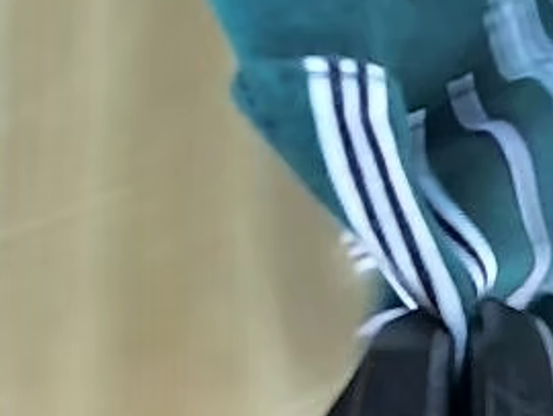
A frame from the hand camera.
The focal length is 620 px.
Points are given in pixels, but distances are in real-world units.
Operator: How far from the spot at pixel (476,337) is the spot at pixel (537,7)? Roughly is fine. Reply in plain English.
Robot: The vector from the spot at pixel (537,7) to the spot at pixel (476,337) has a length of 4 inches.
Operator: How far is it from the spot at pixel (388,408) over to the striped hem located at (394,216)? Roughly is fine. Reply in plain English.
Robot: A string stretched from the spot at pixel (388,408) to the striped hem located at (394,216) would measure 1 inch.
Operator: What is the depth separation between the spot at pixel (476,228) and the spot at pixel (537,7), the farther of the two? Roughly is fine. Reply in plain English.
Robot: From the camera, the spot at pixel (537,7) is more distant than the spot at pixel (476,228) by 2 inches.
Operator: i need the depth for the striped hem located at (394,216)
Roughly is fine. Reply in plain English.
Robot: The striped hem located at (394,216) appears at a camera distance of 3 inches.
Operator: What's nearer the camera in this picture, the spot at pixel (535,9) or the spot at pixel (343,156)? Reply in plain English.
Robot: In this photo, of the spot at pixel (535,9) and the spot at pixel (343,156), the one closer to the camera is the spot at pixel (343,156).
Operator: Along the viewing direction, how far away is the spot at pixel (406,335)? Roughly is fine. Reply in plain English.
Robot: In camera coordinates, the spot at pixel (406,335) has a depth of 3 inches.
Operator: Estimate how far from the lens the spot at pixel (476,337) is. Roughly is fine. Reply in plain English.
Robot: The photo places the spot at pixel (476,337) at a depth of 3 inches.
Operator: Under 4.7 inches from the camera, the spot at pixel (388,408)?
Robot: yep
